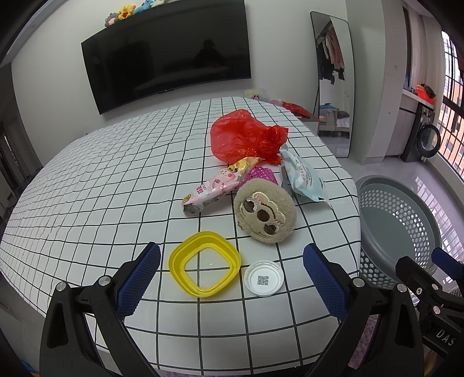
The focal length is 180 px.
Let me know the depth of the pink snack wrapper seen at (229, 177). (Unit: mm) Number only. 233
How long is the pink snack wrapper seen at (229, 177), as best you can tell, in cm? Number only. 11.9
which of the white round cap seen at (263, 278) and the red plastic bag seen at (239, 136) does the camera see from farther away red plastic bag
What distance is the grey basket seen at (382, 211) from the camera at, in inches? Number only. 13.4
